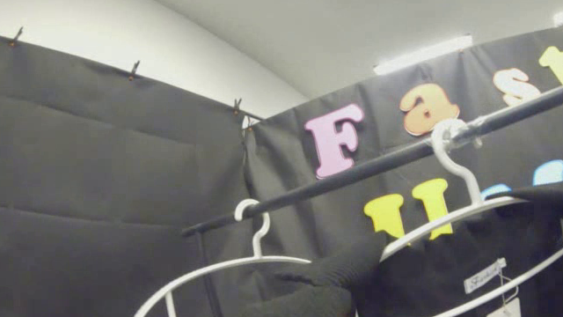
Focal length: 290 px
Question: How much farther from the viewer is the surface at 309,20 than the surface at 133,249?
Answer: 1.35 m.

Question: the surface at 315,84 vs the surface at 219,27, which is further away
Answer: The surface at 315,84.

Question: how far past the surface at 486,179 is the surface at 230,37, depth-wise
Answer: 1.45 m.

